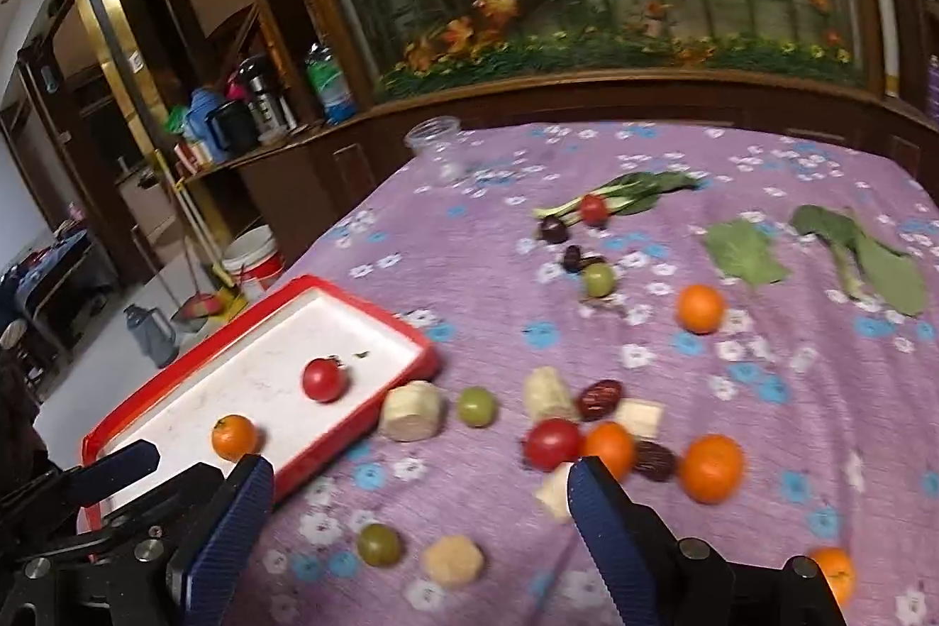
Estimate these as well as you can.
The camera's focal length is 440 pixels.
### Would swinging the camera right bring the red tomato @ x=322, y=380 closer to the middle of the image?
no

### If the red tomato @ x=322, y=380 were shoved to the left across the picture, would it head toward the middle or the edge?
the edge

